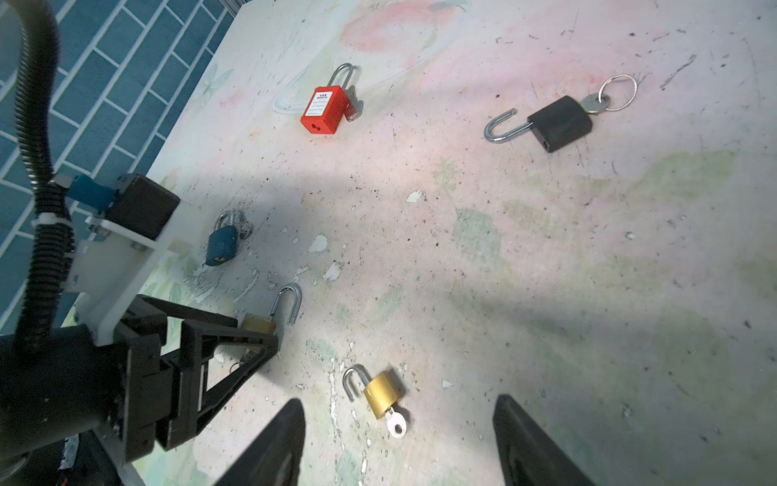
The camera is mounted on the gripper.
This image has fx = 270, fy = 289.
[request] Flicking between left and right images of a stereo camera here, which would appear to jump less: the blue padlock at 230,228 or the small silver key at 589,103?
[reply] the blue padlock
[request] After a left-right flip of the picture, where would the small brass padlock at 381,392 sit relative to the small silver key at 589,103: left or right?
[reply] right
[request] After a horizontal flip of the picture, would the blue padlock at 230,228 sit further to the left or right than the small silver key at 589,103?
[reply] right
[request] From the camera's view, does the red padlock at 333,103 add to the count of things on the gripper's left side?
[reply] yes
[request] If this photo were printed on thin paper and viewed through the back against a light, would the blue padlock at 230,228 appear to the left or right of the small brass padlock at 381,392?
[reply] right
